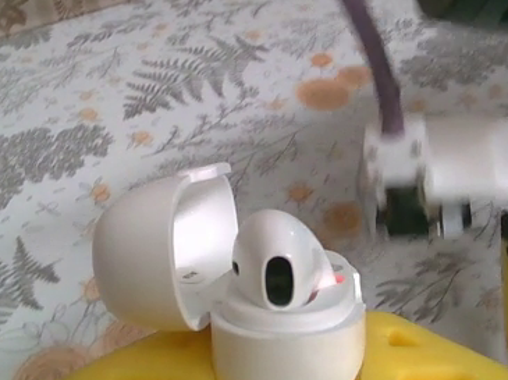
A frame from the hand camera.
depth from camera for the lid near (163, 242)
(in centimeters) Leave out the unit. 6.6
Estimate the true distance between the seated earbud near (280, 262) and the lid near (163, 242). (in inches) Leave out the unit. 0.6
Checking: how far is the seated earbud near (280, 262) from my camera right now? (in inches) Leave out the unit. 2.6
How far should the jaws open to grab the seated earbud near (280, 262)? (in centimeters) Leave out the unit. 1.2
